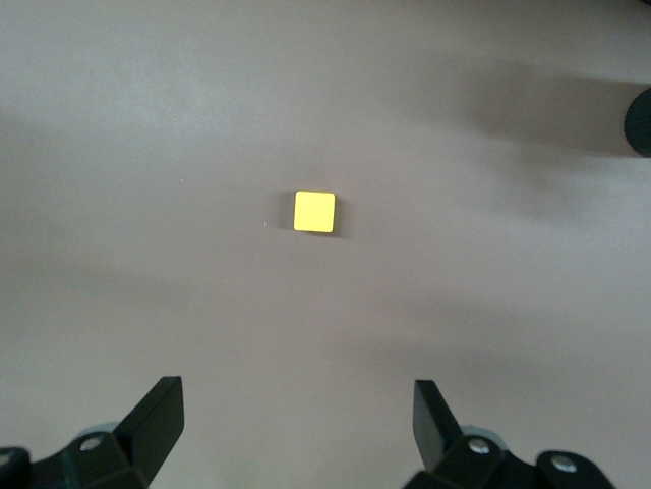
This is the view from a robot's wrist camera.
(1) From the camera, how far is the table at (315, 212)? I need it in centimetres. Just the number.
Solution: 50.5
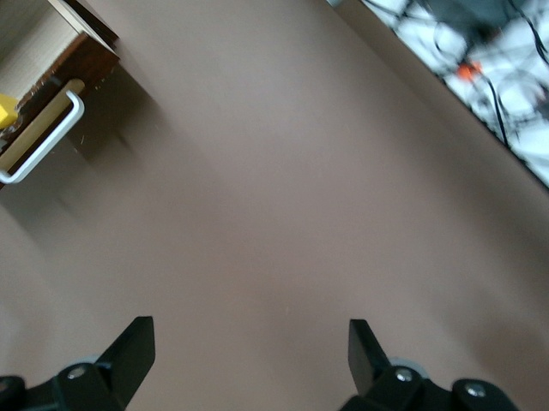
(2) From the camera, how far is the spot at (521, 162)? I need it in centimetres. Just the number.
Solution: 53.4
